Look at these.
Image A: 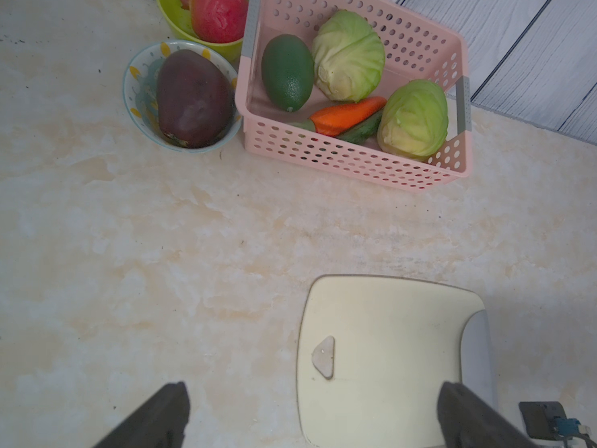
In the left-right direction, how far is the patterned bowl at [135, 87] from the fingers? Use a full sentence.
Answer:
Measured left/right from the fingertips, the patterned bowl at [135, 87] sits 17.0 cm to the left.
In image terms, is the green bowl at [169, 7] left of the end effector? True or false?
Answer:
True
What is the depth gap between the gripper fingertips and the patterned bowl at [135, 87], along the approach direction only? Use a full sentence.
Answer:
The forward distance from the fingertips along the gripper's axis to the patterned bowl at [135, 87] is 24.8 cm.
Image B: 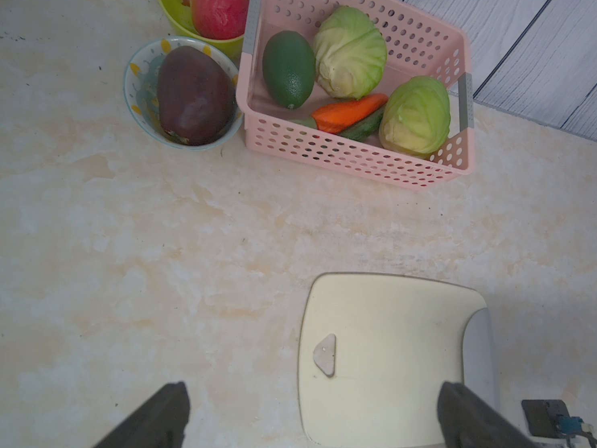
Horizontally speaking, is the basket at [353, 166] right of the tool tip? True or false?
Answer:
True
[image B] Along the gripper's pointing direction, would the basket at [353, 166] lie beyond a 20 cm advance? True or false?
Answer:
True
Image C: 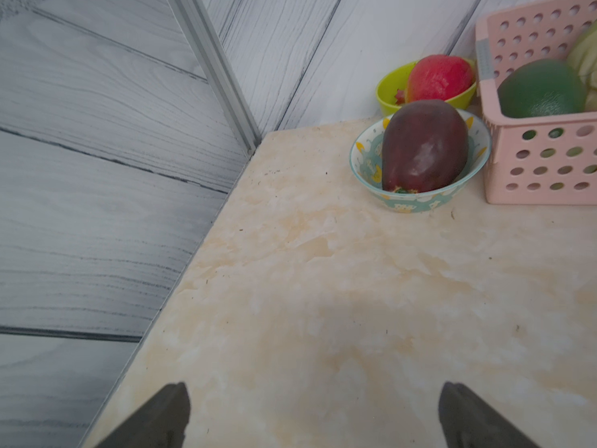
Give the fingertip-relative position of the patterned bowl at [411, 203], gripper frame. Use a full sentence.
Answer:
Measured from the fingertips in the gripper frame, the patterned bowl at [411, 203] lies 9.3 cm to the right, 0.4 cm up and 14.9 cm forward.
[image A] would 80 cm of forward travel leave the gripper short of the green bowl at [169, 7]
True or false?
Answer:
False
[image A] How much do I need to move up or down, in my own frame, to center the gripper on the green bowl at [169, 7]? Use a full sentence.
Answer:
The TCP, moving up or down in the tool frame to center on the green bowl at [169, 7], needs to go 16.4 cm up.
